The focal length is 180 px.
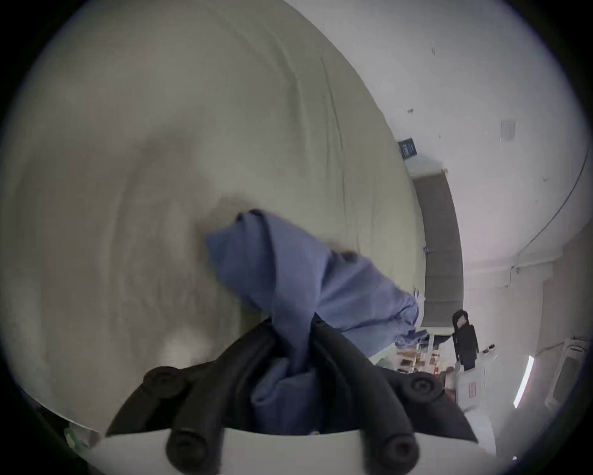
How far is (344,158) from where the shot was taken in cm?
22.3

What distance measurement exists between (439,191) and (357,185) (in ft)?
4.198

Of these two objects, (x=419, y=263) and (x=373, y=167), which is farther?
(x=419, y=263)

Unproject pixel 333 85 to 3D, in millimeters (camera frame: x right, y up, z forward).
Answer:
(71, 293, 255)

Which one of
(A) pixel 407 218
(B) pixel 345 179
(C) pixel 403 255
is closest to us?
(B) pixel 345 179

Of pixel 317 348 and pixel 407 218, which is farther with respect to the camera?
pixel 407 218

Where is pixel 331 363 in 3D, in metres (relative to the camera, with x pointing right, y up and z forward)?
(0.014, -0.051, 0.059)

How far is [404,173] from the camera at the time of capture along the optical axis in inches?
32.84

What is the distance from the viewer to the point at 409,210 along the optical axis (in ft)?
2.288

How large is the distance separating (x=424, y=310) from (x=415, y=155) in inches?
43.67

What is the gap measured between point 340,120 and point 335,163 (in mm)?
105

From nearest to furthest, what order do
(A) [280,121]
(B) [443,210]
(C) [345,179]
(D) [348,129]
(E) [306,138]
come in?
(A) [280,121], (E) [306,138], (C) [345,179], (D) [348,129], (B) [443,210]

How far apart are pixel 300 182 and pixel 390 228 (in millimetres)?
313

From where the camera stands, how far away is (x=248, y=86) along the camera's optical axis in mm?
114

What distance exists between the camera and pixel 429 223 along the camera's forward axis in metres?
1.009

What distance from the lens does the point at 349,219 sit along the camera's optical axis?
21.2 centimetres

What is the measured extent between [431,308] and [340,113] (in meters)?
1.160

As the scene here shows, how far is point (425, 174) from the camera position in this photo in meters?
1.134

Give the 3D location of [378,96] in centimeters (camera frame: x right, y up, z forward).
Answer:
(46.7, 80.7, 73.1)

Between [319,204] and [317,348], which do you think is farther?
[319,204]

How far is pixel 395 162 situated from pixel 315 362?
0.789 m

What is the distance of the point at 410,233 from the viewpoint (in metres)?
0.643

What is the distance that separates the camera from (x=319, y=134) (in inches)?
7.20
